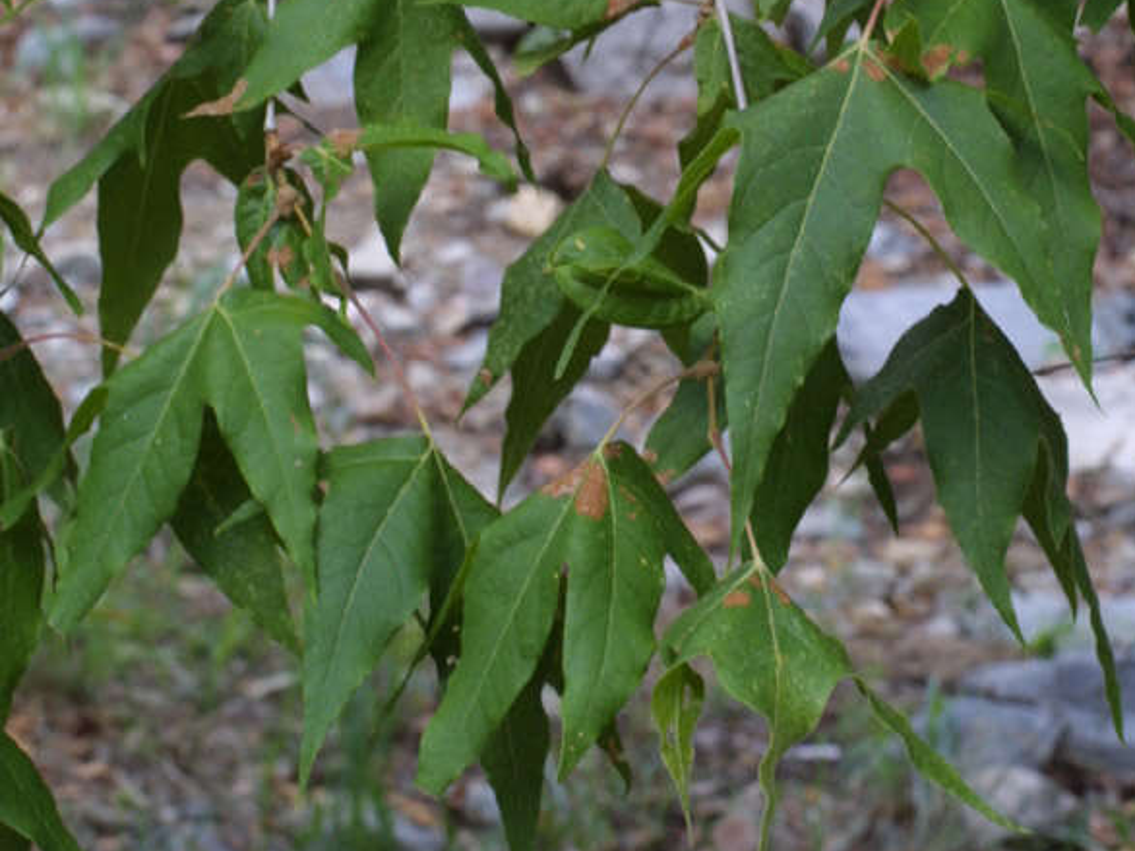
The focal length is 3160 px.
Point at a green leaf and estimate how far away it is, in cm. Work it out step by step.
Location: (793, 251)
Edges: (733, 524), (858, 53)
Span in the image = sqrt((858 - 733)^2 + (524 - 53)^2) = 487 px
Real span ≈ 15.3 cm
Depth = focal length * real span / span in the image = 3160 * 15.3 / 487 = 99.3 cm
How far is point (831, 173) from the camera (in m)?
1.000
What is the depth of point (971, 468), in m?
1.076
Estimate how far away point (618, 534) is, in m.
1.029
